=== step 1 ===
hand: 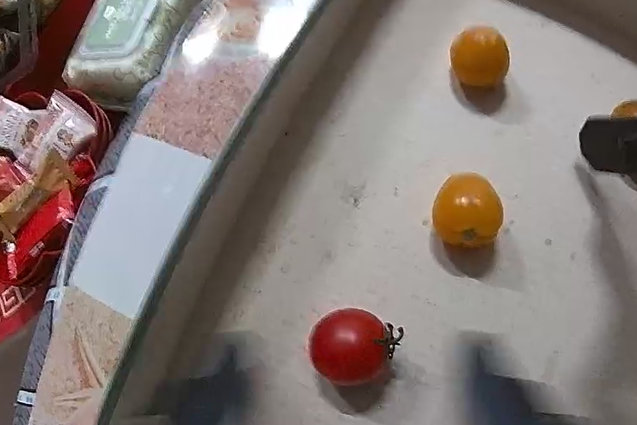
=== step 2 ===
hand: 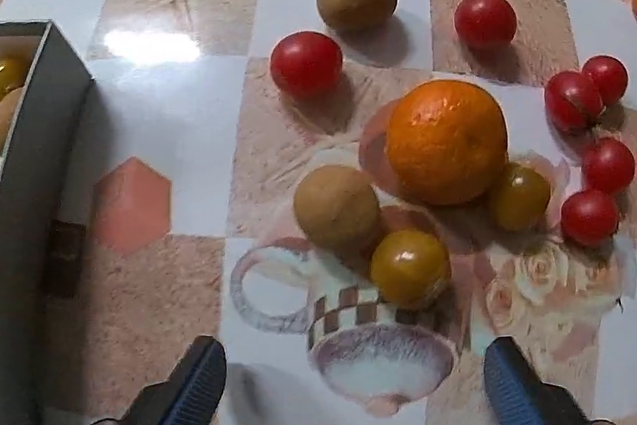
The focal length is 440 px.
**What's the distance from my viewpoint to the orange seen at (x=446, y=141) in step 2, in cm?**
11.3 cm

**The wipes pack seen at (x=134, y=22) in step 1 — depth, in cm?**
31.3 cm

